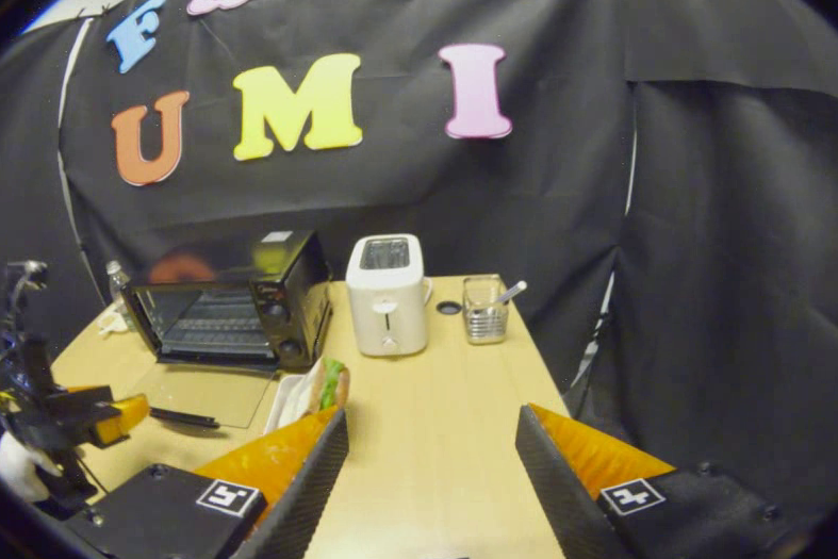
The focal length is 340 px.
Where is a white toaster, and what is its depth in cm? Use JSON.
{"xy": [385, 274], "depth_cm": 53.0}
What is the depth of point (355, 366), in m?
0.56
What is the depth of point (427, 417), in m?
0.45
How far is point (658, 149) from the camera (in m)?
0.66
